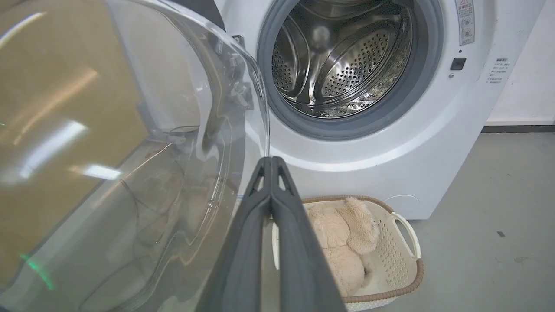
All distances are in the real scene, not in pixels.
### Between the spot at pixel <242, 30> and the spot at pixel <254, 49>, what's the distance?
Estimated: 0.038 metres.

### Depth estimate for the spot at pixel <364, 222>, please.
0.474 metres, roughly.

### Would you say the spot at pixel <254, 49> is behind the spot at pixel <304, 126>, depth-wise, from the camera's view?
no

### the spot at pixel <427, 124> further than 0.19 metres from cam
yes

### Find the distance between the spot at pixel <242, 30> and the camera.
It's about 0.373 metres away.

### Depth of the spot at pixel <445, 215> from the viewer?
I'd estimate 0.666 metres.

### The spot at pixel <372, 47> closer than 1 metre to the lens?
yes

